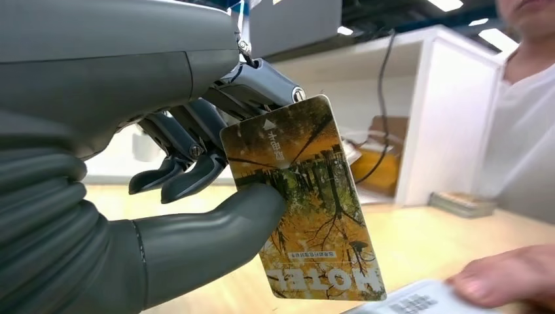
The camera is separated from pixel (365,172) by 477 mm.
